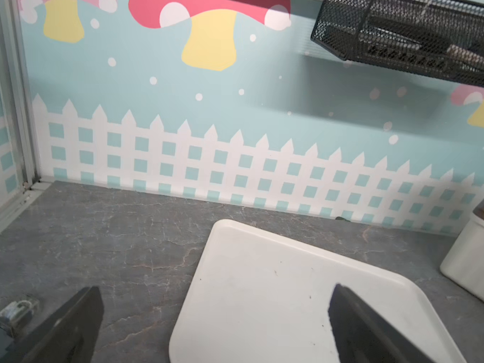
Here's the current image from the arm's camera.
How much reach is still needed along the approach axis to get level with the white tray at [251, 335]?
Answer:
0.120m
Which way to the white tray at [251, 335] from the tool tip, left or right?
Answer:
right
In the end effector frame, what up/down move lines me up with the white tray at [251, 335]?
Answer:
down 0.233m
